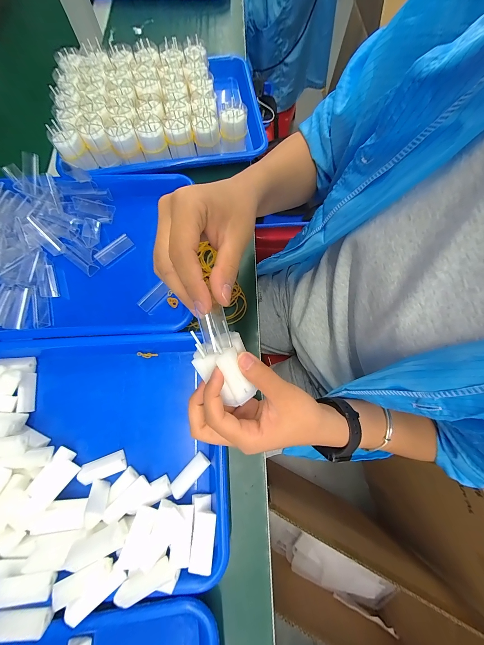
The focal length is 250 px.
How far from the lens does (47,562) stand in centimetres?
23.1

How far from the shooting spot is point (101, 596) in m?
0.22

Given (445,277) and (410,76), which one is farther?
(445,277)

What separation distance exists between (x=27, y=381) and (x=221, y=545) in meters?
0.28

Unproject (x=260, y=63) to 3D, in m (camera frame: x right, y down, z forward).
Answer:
(0.073, -1.041, 0.992)

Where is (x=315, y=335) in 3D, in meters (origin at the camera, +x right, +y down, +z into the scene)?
(0.118, 0.021, 0.395)

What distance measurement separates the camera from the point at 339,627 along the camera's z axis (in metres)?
0.60

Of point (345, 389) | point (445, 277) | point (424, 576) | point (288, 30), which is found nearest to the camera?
point (445, 277)

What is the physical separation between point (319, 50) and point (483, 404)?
153.4cm

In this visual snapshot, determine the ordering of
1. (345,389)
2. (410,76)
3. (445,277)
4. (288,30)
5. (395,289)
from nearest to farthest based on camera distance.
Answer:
(410,76), (445,277), (395,289), (345,389), (288,30)

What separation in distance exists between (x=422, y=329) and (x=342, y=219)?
0.442 ft

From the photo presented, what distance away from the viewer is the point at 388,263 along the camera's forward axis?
23.4 centimetres

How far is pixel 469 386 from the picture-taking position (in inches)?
6.71

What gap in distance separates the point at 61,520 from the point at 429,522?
76.8 cm

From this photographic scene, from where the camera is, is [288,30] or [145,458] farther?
[288,30]

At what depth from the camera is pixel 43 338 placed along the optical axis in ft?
0.97

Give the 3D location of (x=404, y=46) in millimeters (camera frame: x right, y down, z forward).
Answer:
(123, -209, 187)

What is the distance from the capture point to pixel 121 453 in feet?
0.91

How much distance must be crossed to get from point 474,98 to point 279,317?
0.38 metres

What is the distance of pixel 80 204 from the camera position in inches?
14.35

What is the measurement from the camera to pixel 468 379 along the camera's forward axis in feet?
0.56

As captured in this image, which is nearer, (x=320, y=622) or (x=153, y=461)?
(x=153, y=461)

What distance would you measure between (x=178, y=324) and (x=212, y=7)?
72.7 centimetres
